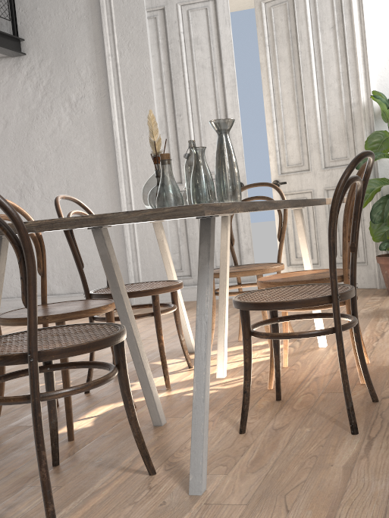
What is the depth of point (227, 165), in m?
2.905
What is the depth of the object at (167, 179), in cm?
245.7
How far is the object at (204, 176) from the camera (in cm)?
277.0
